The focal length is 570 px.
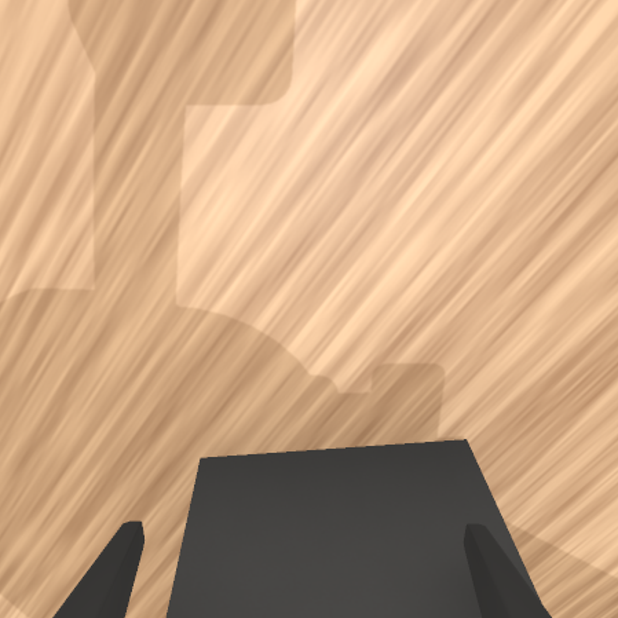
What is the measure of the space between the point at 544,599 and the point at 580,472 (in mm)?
50

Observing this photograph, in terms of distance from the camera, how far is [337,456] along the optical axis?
14.5cm

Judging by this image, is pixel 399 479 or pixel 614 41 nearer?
pixel 614 41

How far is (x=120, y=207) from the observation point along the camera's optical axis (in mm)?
122

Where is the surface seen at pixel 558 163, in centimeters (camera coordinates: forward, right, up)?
(12.1, 5.2, 3.0)

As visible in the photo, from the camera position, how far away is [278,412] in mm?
145

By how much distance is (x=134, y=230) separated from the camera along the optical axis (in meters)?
0.124

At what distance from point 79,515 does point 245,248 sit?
91 mm

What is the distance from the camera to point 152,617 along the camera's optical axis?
0.571 ft

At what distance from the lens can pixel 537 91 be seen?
0.116 meters

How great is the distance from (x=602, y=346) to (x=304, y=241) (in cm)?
7.7

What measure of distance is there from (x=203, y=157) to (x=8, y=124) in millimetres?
38

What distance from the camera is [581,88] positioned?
11.6cm

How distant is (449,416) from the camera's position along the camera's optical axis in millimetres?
147

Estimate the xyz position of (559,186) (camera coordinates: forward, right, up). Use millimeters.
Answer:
(124, 53, 26)

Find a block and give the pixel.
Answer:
(335, 585)
